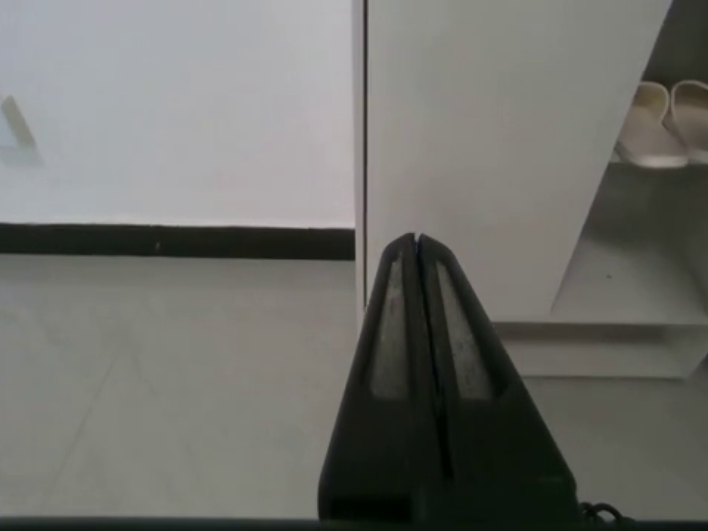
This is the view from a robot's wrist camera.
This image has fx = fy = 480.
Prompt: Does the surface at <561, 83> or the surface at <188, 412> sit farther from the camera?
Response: surface at <188, 412>

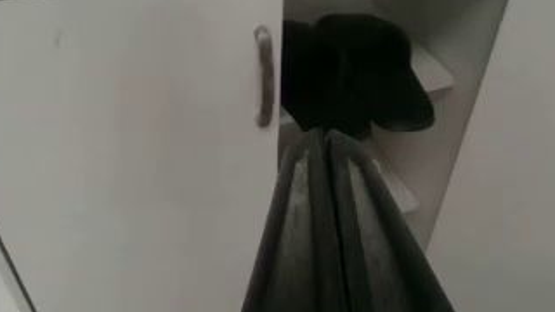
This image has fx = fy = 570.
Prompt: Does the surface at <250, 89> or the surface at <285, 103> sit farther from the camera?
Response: surface at <285, 103>

